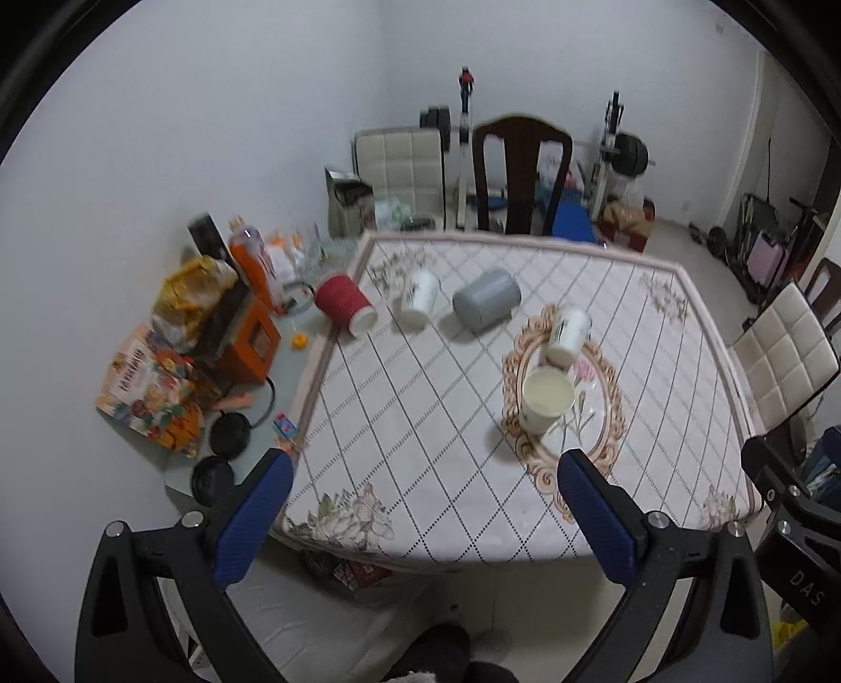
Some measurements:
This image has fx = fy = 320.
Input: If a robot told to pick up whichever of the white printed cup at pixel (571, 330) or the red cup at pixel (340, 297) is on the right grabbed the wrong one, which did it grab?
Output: The red cup.
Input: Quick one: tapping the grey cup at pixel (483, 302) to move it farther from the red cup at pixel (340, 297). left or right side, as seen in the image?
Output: Left.
